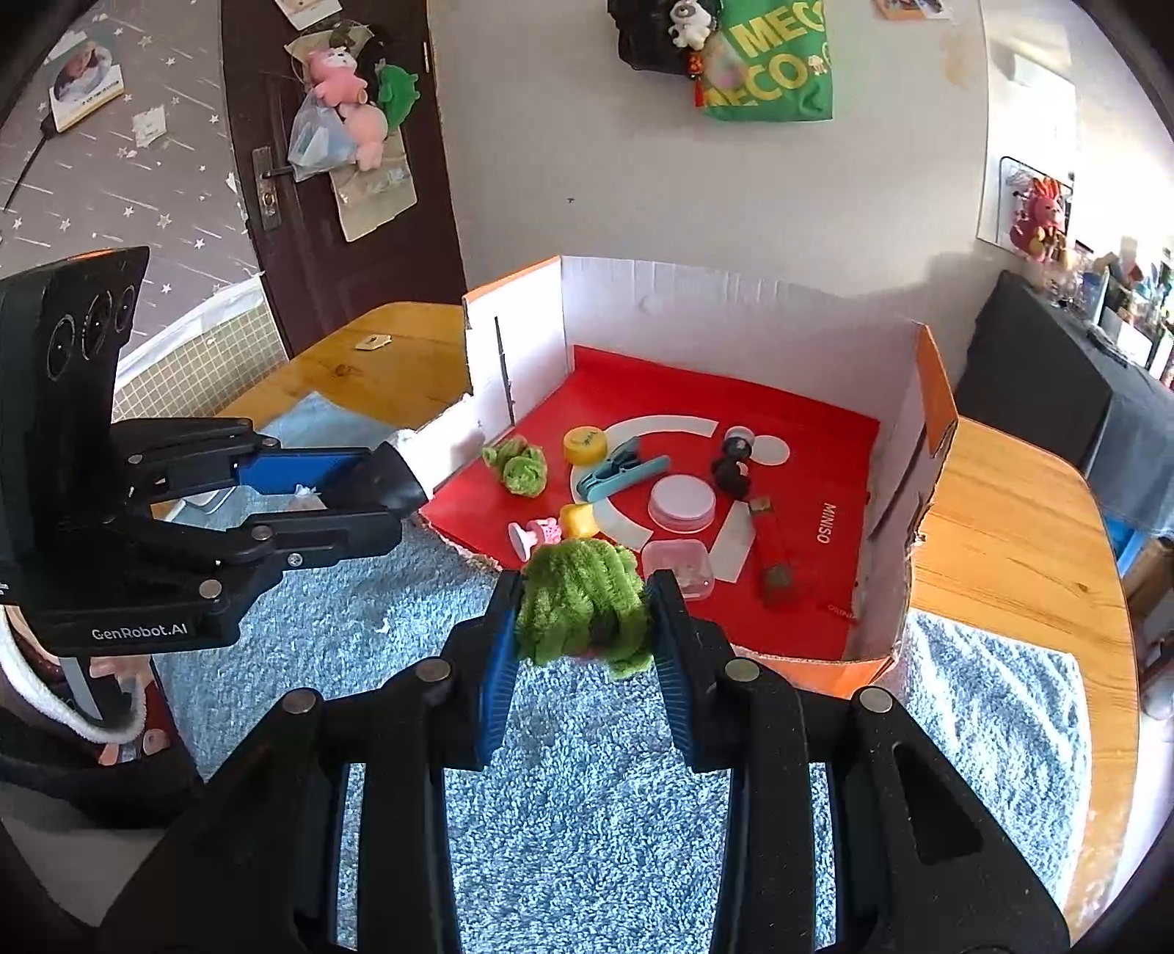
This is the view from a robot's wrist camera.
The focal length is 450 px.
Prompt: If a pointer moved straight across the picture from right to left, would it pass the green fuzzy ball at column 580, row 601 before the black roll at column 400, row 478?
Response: yes

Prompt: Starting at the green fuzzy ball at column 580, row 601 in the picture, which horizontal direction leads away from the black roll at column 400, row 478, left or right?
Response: right

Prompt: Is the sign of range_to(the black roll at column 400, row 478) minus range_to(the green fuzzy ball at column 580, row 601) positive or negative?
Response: positive

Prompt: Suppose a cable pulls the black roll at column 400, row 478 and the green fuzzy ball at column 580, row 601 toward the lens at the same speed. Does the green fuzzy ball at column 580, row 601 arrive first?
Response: yes

